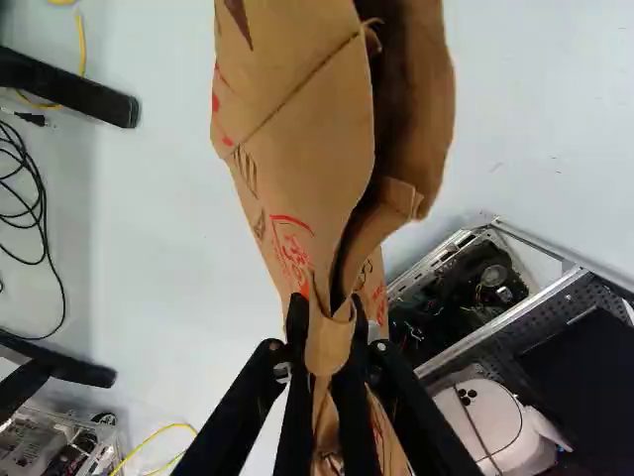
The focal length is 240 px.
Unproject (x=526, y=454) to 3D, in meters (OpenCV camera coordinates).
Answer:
(0.225, 0.232, 0.255)

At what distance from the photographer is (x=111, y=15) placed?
44.4 centimetres

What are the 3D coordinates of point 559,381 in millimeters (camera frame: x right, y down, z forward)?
(300, 171, 294)

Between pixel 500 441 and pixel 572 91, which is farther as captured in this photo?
pixel 572 91

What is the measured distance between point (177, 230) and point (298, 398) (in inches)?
25.94

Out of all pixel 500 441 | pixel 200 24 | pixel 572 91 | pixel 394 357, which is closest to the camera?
pixel 394 357

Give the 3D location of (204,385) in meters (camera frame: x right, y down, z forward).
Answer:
(-0.441, 0.496, 0.848)

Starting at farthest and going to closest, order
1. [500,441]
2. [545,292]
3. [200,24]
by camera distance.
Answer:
[200,24] > [545,292] > [500,441]

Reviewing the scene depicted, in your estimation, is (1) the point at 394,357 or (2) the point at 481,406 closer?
(1) the point at 394,357

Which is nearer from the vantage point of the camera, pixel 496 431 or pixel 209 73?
pixel 496 431

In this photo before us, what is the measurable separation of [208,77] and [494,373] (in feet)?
2.47

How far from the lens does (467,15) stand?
1.506 feet

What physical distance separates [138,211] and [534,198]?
40.28 inches

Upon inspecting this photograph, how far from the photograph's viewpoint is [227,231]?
62.6 centimetres

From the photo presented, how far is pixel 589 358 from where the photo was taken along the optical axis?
289 millimetres

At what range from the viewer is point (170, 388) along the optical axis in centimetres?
85.2

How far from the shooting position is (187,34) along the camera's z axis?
46.2cm

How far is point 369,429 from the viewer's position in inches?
3.46

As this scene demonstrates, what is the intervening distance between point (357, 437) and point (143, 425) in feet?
4.28

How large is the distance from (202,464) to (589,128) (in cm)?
88.8

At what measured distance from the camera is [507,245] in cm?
52.7

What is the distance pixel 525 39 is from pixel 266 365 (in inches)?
29.94

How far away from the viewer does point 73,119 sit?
0.52 meters
